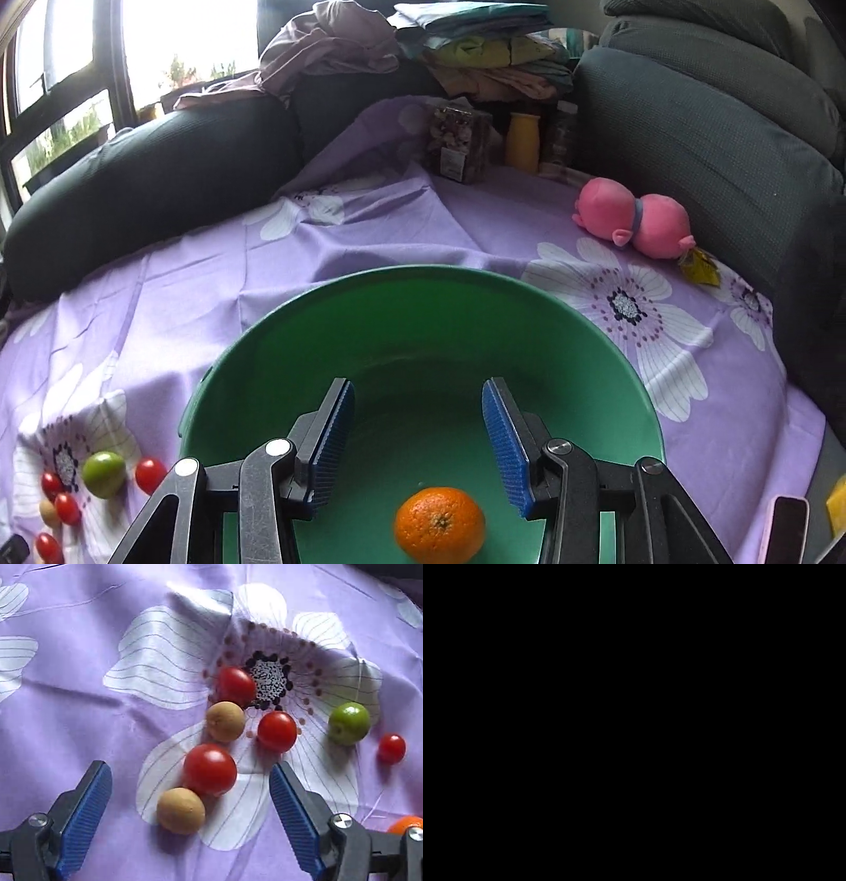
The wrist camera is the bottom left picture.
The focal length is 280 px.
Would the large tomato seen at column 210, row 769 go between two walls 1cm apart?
No

